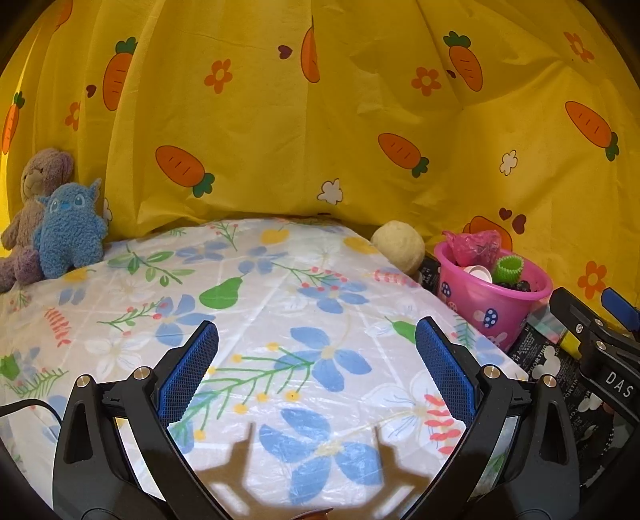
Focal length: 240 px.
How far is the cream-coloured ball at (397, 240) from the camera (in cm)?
60.0
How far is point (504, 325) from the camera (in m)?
0.280
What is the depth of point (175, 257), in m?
0.420
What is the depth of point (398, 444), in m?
0.158
